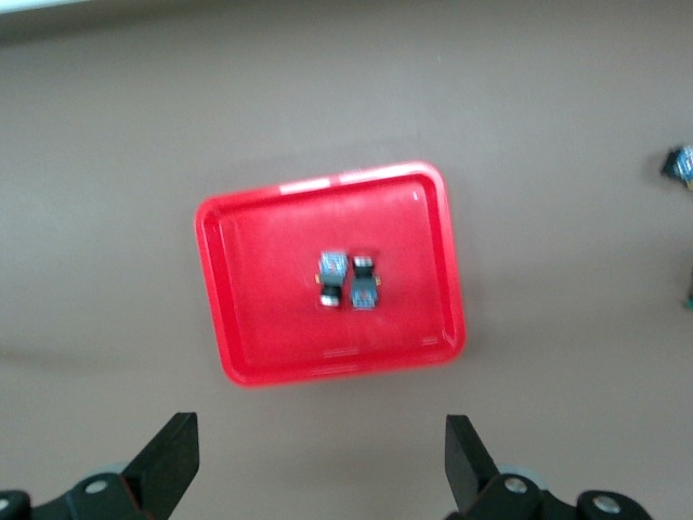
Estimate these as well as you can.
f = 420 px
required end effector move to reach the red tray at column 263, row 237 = 4.3 in left / 2.5 in up / 16.6 in forward
